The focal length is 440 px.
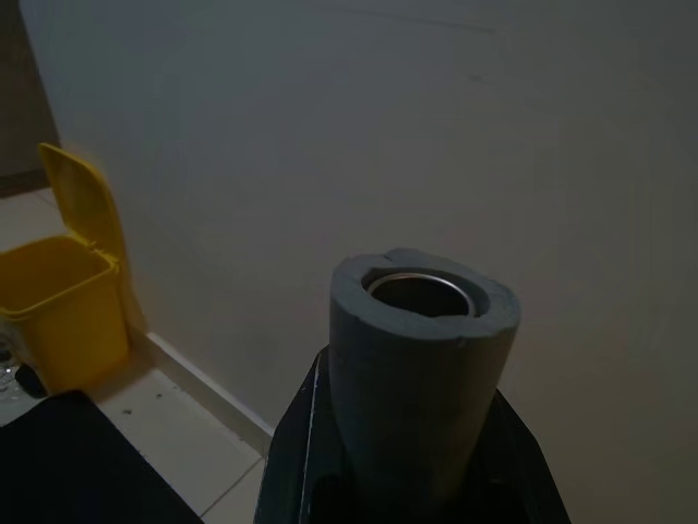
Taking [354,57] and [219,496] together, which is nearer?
[354,57]

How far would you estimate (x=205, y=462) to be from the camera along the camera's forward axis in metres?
0.920

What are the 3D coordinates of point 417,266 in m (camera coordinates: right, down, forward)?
(0.012, 0.002, 0.077)

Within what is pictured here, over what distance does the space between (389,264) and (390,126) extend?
38.8cm

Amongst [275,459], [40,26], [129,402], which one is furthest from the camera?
[129,402]

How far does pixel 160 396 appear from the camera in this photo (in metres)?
1.045

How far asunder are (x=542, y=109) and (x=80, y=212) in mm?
995

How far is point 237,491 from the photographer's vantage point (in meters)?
0.876

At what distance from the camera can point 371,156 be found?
469 mm

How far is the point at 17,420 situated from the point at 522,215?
3.666 ft

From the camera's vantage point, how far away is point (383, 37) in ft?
1.335

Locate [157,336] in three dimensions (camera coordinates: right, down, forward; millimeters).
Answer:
(-461, 190, 1053)

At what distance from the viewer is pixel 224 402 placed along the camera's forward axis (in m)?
0.946

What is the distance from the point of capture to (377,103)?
43.8 cm

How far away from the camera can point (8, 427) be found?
0.945 metres

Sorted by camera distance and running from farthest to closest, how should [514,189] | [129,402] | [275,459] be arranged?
[129,402], [514,189], [275,459]

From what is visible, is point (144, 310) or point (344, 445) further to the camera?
point (144, 310)

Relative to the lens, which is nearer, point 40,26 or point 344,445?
point 344,445

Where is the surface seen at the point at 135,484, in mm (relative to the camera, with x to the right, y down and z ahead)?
(-426, 450, 870)

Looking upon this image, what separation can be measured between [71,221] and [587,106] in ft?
3.601

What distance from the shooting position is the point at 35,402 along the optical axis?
100.1cm

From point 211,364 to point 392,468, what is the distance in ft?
3.076
